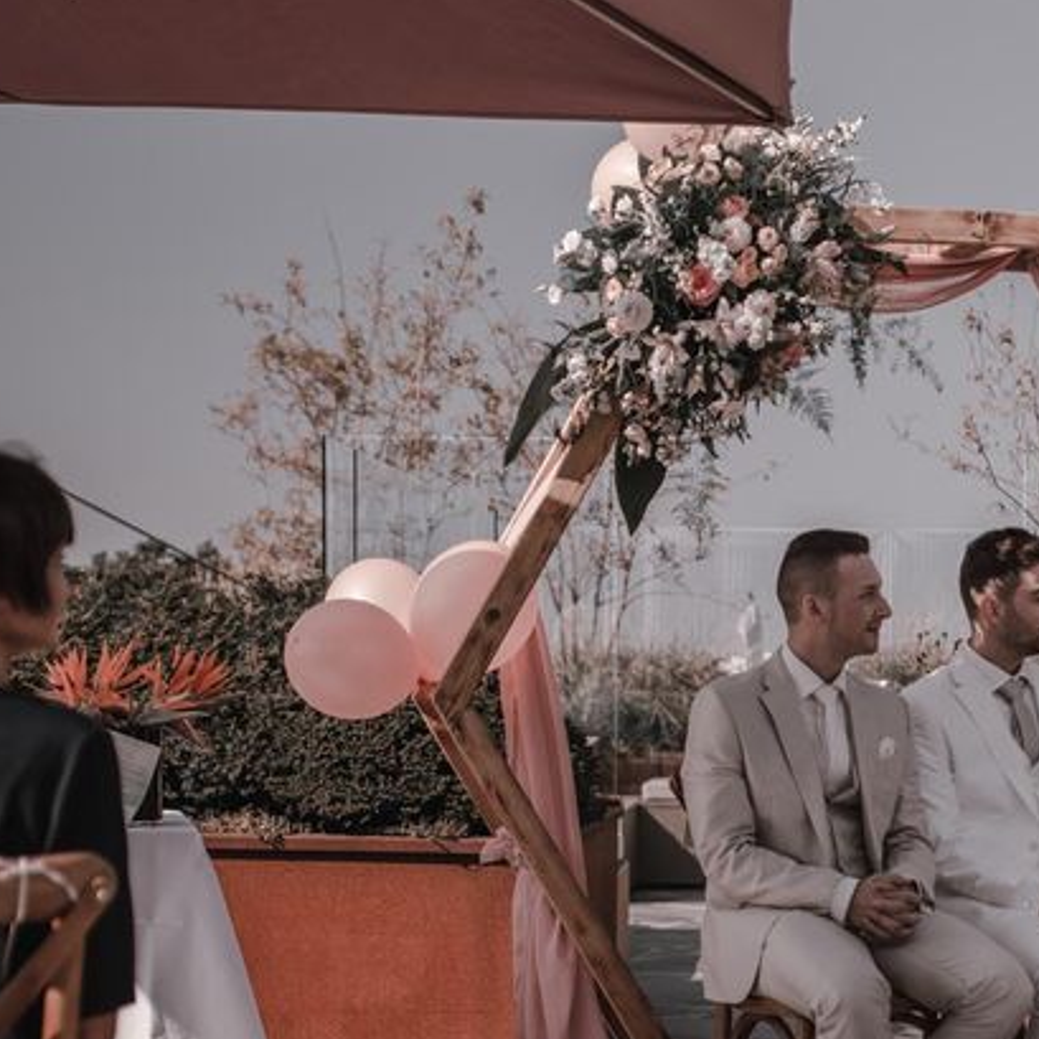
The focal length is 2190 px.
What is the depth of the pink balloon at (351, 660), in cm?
525.8
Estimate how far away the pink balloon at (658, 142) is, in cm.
525.4
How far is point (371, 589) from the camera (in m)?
5.543
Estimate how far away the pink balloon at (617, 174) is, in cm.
535.9
